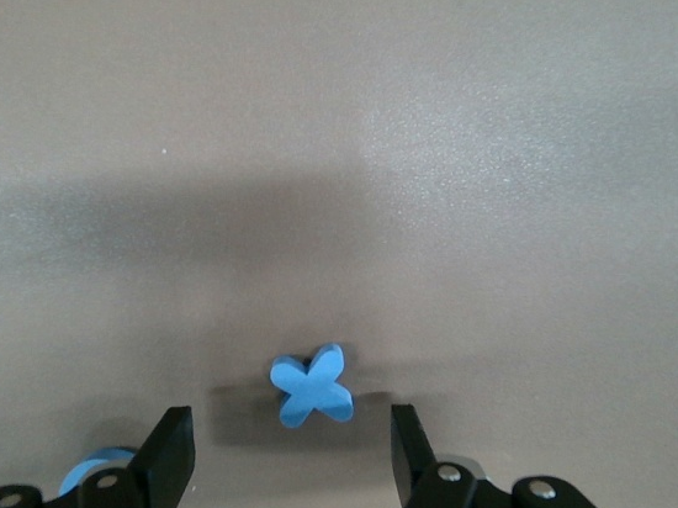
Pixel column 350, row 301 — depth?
6.3 inches.

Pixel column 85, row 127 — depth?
5.9 inches.

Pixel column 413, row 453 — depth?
4.9 inches.

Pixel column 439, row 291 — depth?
6.3 inches.

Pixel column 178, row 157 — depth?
6.0 inches.

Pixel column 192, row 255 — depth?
6.2 inches.

